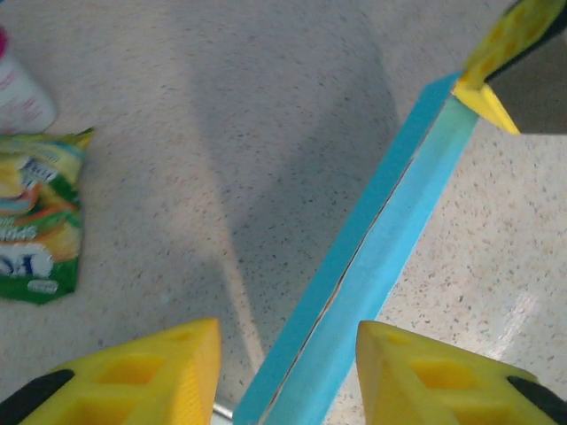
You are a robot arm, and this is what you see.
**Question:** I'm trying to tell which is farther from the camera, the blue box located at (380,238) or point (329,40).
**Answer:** point (329,40)

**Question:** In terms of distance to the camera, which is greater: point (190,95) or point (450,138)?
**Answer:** point (190,95)

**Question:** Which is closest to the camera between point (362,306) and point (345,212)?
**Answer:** point (362,306)

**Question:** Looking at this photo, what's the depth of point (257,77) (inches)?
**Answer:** 14.1

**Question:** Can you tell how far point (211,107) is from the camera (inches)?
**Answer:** 13.8

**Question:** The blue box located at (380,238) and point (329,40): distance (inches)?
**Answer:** 11.0

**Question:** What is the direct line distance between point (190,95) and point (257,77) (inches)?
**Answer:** 2.9

